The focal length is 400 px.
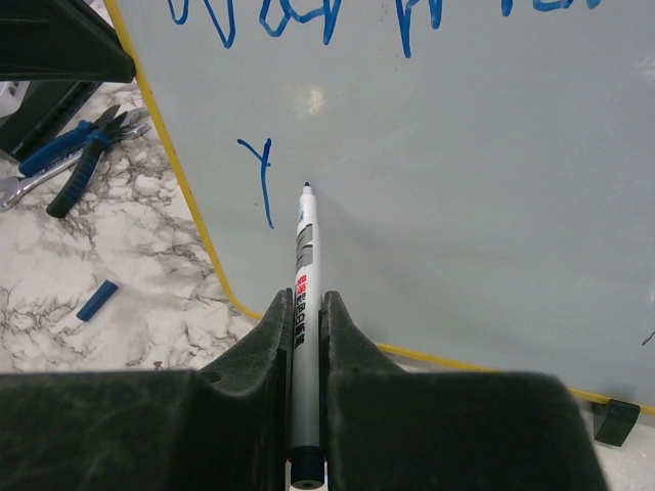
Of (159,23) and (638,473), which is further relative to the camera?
(638,473)

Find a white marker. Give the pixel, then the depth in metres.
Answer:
(304,276), 0.146 metres

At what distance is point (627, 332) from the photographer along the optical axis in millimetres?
180

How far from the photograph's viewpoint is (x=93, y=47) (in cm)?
18.3

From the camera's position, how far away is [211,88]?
7.32 inches

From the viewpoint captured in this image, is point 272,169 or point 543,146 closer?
point 543,146

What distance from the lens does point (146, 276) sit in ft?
1.22

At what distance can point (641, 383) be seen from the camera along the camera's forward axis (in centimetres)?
19.6

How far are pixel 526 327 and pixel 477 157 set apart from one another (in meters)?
0.10

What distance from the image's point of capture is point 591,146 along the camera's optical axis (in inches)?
5.39

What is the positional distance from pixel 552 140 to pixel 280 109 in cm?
11.0

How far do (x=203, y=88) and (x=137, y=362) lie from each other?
0.24 meters

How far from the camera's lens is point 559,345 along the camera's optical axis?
202 mm

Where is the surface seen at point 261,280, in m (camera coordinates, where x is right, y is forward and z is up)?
(-0.046, 0.265, -0.021)

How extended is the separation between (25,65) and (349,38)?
14.9 centimetres

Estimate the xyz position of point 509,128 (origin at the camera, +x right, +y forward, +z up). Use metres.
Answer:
(0.065, 0.144, 0.044)

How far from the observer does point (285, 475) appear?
97 millimetres

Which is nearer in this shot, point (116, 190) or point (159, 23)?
point (159, 23)
